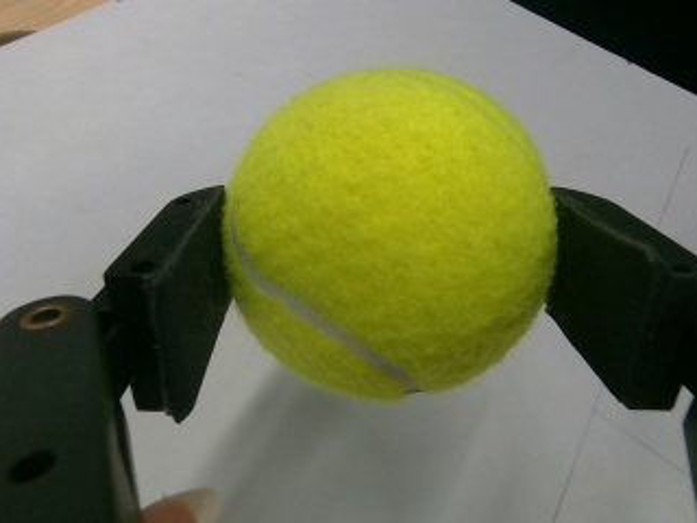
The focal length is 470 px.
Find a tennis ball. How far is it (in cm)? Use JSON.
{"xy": [390, 229], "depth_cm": 6.4}
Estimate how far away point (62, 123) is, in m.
0.20
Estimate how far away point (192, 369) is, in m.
0.08
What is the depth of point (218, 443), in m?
0.14
